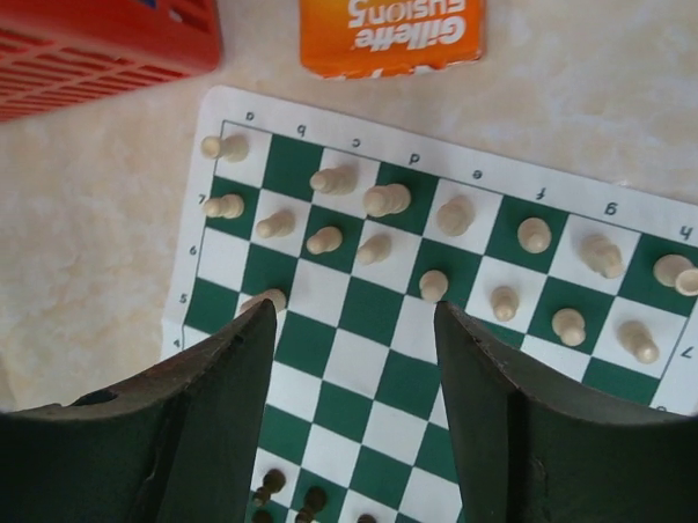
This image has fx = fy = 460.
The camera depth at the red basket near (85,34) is 18.5 cm.
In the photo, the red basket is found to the left of the gripper.
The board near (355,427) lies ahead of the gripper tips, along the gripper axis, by 2.3 cm.
